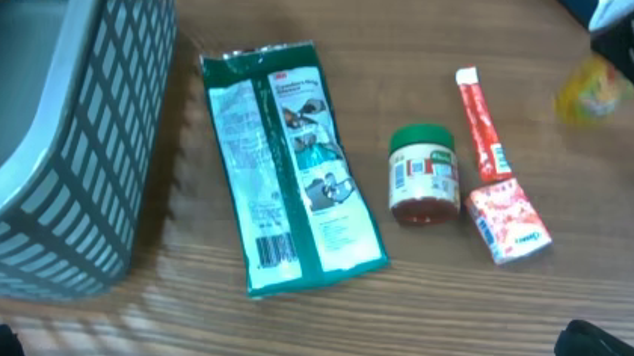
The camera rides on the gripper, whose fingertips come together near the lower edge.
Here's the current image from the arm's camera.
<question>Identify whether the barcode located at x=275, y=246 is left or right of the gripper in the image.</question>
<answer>left</answer>
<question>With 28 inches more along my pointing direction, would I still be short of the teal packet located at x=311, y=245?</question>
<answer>nope</answer>
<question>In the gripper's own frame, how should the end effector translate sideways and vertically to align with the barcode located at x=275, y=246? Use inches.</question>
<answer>1.0 inches to the left / 7.7 inches down</answer>
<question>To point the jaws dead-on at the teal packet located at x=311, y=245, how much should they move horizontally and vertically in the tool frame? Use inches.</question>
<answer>0.4 inches to the right / 7.7 inches down</answer>
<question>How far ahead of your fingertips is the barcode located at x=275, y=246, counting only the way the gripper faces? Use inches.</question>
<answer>12.9 inches</answer>
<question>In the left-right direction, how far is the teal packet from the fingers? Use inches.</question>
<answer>0.4 inches to the right</answer>
